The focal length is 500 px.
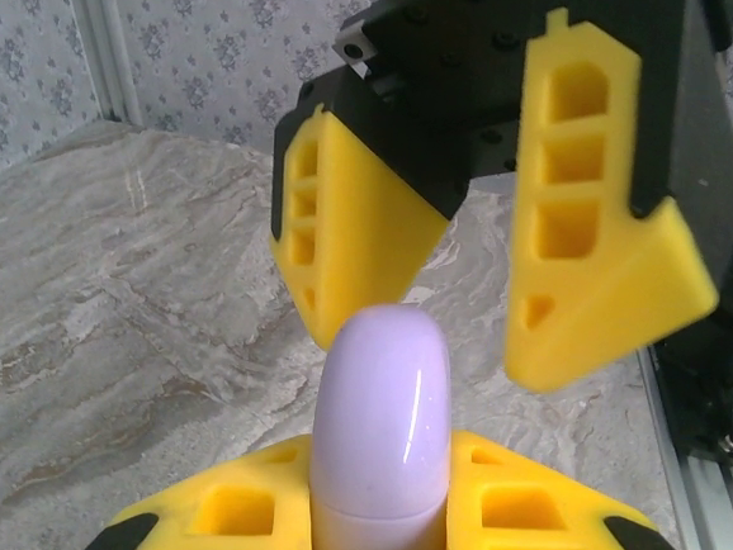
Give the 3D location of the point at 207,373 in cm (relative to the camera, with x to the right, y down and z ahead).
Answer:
(-12.4, 7.6, 38.4)

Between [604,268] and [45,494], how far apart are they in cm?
35.4

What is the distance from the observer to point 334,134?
121 mm

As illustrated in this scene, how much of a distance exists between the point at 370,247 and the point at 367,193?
14mm

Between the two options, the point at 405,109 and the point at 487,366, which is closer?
the point at 405,109

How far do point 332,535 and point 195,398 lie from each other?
0.329 metres

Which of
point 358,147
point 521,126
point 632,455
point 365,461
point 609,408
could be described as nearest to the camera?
point 365,461

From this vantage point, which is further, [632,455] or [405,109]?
[632,455]

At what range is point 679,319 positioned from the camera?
0.082 meters

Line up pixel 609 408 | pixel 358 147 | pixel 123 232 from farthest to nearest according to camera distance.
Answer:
pixel 123 232
pixel 609 408
pixel 358 147

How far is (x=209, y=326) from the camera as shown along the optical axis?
1.385ft

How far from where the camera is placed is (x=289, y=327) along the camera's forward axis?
429mm

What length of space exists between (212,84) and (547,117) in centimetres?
73.2

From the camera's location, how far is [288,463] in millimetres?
77

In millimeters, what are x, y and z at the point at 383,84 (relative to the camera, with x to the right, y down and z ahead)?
(5, -55, 144)

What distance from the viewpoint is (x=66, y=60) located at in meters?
0.675

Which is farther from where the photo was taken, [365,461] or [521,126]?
[521,126]

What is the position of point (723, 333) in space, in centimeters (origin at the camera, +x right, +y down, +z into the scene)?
(26.4, 4.4, 36.6)

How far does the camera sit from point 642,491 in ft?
1.115

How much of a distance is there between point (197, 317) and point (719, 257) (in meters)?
0.404

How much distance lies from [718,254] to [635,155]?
2.7 centimetres

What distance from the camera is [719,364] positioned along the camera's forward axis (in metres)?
0.382

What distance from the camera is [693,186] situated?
7.4cm
